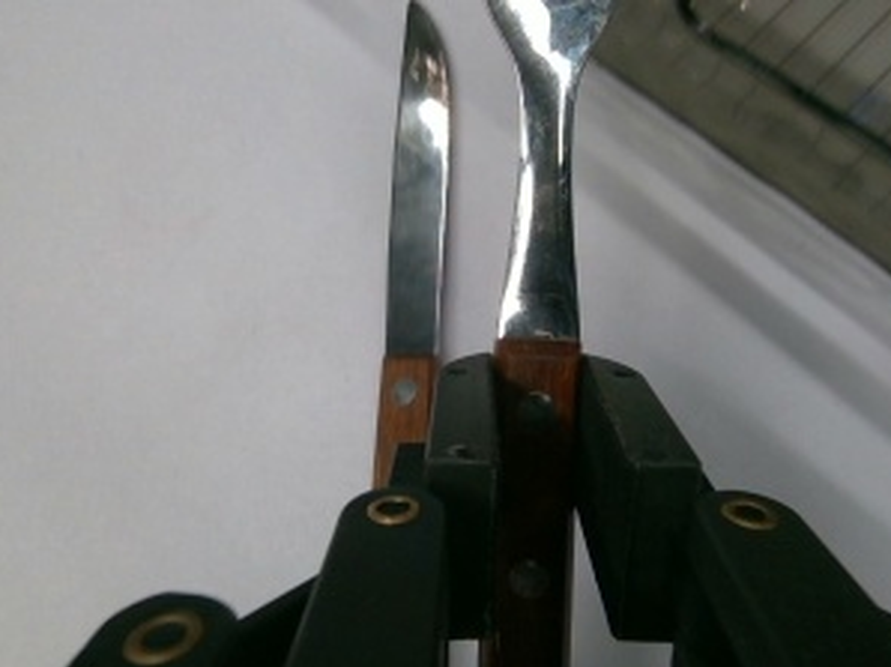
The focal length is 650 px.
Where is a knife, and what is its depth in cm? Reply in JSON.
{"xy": [423, 127], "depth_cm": 17.4}
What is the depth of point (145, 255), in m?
0.177
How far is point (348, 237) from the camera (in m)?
0.169
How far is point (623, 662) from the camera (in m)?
0.134
